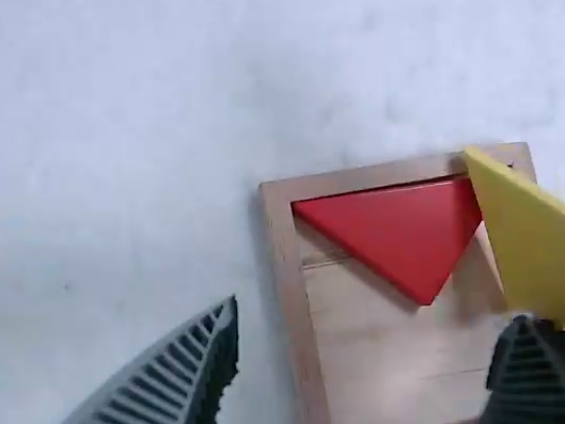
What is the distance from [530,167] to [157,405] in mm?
175

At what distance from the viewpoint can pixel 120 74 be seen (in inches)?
6.88

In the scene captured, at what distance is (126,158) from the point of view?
17.2 centimetres

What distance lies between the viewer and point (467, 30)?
0.688 ft

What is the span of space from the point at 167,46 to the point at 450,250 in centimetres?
13.1

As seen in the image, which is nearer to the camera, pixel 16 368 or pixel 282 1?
pixel 16 368

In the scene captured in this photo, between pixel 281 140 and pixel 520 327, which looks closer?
pixel 520 327

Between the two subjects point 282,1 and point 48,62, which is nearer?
point 48,62

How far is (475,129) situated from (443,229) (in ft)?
0.152

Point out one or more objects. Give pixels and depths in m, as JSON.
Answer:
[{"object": "tray", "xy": [282, 281], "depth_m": 0.172}]

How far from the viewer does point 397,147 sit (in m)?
0.196

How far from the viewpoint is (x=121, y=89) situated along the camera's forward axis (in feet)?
0.571

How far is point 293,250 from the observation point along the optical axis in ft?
0.568

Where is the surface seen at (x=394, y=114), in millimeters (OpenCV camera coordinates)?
(44, -39, 197)

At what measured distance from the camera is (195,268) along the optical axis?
17.2 centimetres

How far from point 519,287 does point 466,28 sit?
108mm

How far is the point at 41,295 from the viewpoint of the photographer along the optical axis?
160mm

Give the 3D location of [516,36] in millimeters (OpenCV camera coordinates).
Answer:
(99, -74, 215)
